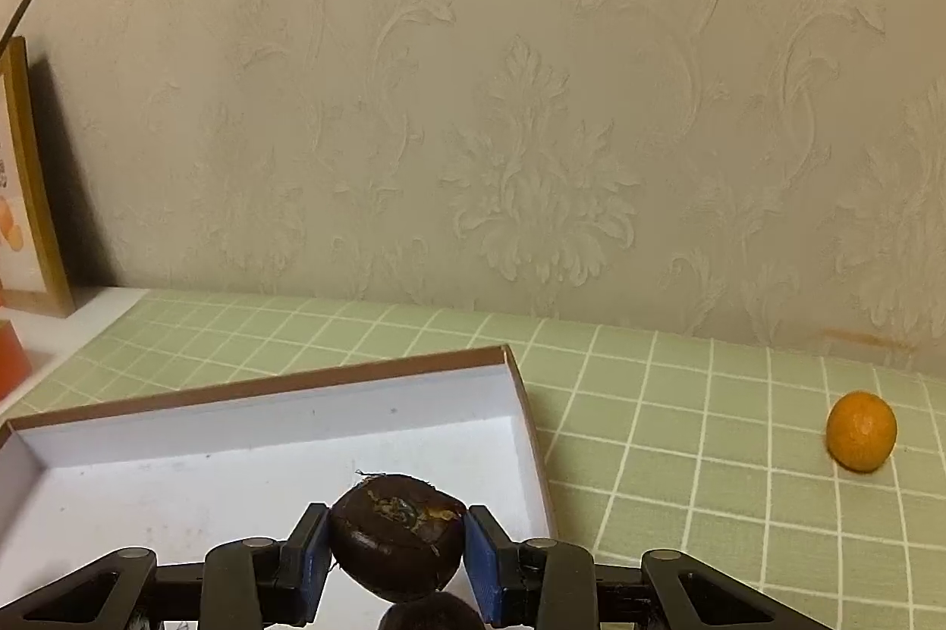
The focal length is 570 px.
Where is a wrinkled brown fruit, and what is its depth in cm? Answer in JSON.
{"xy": [397, 534], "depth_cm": 12.9}
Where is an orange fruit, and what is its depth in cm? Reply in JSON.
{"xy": [860, 431], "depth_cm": 20.0}
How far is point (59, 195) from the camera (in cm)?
61.7
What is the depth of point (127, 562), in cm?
8.5
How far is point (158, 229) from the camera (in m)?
0.557
